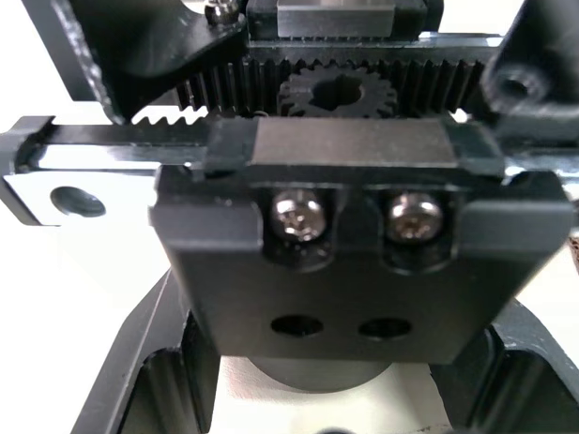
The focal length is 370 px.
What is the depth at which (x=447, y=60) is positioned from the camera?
0.063 metres

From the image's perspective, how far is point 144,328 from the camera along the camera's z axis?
6.2 centimetres

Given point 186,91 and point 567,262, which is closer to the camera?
point 186,91

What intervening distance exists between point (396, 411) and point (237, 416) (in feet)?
0.122

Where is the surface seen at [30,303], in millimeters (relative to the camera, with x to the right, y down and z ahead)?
(-71, 24, 100)

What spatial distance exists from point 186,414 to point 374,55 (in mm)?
70

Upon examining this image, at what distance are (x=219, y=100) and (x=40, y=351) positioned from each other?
0.258 ft

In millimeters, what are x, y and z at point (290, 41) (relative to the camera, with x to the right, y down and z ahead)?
(0, -33, 68)

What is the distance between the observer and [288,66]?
6.6cm

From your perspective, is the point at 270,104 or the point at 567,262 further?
the point at 567,262

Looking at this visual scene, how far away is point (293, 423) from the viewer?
0.086 meters

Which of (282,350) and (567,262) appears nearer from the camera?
(282,350)

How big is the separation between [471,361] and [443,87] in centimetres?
4.9

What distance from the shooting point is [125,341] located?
0.060 metres

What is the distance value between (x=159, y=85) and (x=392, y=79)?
1.50 inches

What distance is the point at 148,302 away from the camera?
6.8 centimetres

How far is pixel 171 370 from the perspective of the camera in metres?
0.060

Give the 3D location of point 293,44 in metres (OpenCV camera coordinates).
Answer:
(0.001, -0.032, 0.067)

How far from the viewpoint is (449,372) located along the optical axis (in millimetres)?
72

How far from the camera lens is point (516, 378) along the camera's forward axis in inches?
2.40

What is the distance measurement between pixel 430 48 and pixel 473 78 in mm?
12
